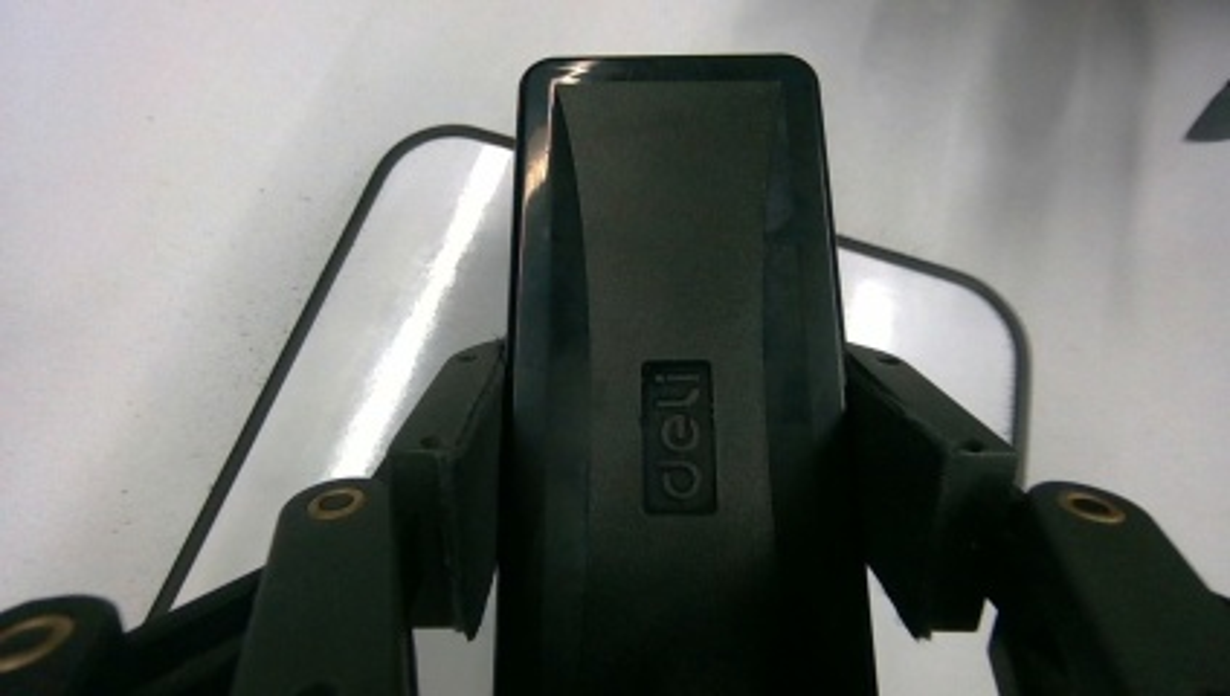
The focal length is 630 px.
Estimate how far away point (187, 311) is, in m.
0.14
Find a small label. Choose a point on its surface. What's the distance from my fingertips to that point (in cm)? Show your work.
Where the fingertips would meet: at (668, 390), depth ≈ 11.4 cm
Small label: at (677, 384), depth ≈ 8.0 cm
Ahead = object depth − fingertip depth = 8.0 − 11.4 = -3.4 cm
Right of the fingertips ≈ -0.2 cm
Down from the fingertips ≈ -0.3 cm
Total distance = √(ahead² + right² + down²) = √((-3.4)² + (-0.2)² + (-0.3)²) = 3.4 cm
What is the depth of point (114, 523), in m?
0.13
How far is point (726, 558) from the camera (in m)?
0.07
